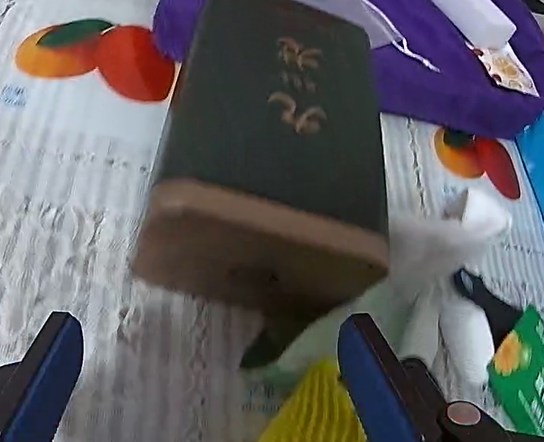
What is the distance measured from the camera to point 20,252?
0.517 ft

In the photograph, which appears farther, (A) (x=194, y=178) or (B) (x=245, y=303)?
(B) (x=245, y=303)

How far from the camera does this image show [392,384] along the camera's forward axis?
8.9cm

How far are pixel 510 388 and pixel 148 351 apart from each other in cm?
17.2

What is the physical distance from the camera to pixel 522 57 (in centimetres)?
37.2

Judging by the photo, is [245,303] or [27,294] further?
[245,303]

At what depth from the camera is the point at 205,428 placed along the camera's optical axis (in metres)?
0.156

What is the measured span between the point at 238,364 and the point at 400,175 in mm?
144

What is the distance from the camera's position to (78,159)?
18.5 centimetres

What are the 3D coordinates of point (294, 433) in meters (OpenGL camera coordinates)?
(0.009, -0.070, -0.143)

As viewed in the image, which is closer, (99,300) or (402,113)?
(99,300)

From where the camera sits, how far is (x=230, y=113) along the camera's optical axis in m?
0.146

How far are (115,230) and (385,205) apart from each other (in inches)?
4.06

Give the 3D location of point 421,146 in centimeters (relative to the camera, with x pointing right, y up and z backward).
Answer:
(9.2, 4.4, -27.4)

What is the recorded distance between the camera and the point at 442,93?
0.260m

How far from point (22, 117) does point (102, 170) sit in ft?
0.150

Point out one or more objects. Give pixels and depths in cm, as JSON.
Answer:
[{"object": "dark green box", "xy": [280, 144], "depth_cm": 14.7}]

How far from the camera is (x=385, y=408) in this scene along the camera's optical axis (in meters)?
0.088
